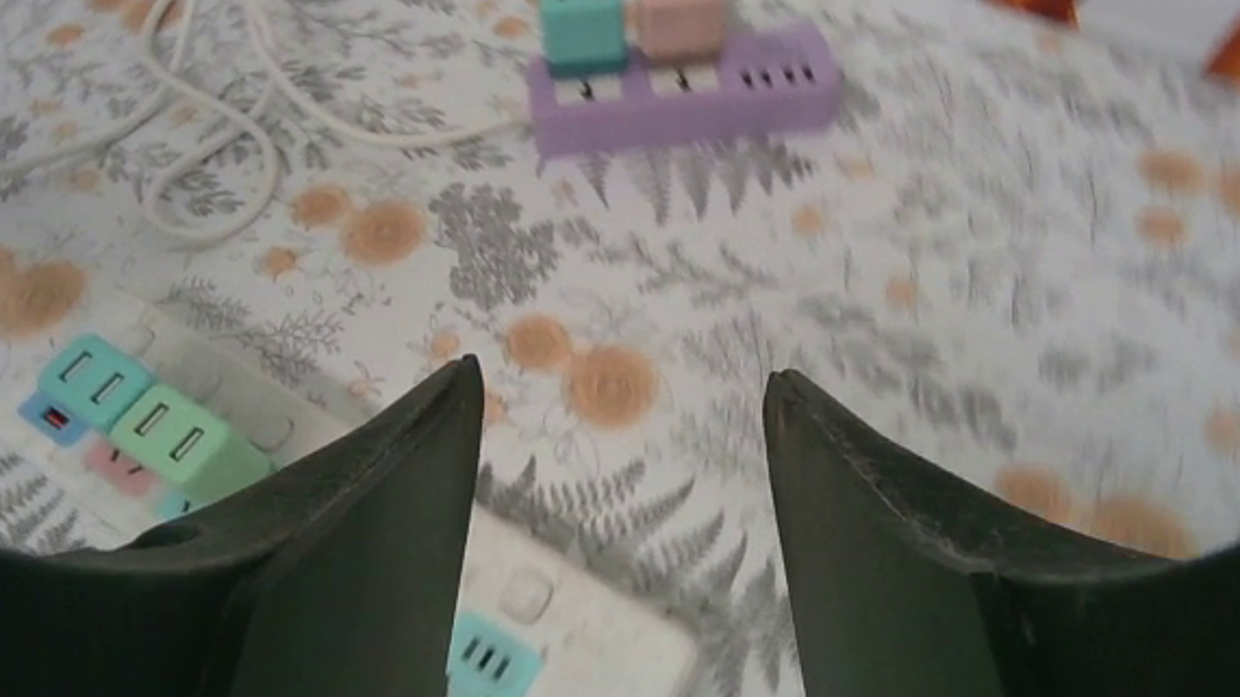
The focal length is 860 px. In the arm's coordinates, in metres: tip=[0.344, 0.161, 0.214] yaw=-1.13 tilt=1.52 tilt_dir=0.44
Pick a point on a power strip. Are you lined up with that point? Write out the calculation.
Power strip: at (572, 676)
Spot straight below the gripper: (638, 643)
Gap right in the picture ≈ -0.023 m
Gap up in the picture ≈ -0.010 m
Picture right, in the arm's axes = (cos(yaw), sin(yaw)) = (cos(-1.13), sin(-1.13)) = (0.427, -0.904)
Picture up, in the arm's axes = (-sin(yaw), cos(yaw)) = (0.904, 0.427)
Move = gap right × picture right + gap up × picture up = -0.023 × (0.427, -0.904) + (-0.010) × (0.904, 0.427) = (-0.019, 0.017) m
Target = tip + move = (0.344, 0.161) + (-0.019, 0.017) = (0.325, 0.178) m
Distance to move = √((-0.019)² + 0.017²) = 0.025 m
Lined up (within 0.02 m)? 0.025 ≥ 0.02, so no
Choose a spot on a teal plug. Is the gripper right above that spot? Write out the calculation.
Teal plug: at (196, 452)
Spot straight below the gripper: (638, 643)
Gap right in the picture ≈ -0.149 m
Gap up in the picture ≈ 0.050 m
Picture right, in the arm's axes = (cos(yaw), sin(yaw)) = (cos(-1.13), sin(-1.13)) = (0.427, -0.904)
Picture up, in the arm's axes = (-sin(yaw), cos(yaw)) = (0.904, 0.427)
Move = gap right × picture right + gap up × picture up = -0.149 × (0.427, -0.904) + 0.050 × (0.904, 0.427) = (-0.018, 0.156) m
Target = tip + move = (0.344, 0.161) + (-0.018, 0.156) = (0.326, 0.317) m
Distance to move = √((-0.018)² + 0.156²) = 0.157 m
Lined up (within 0.02 m)? 0.157 ≥ 0.02, so no
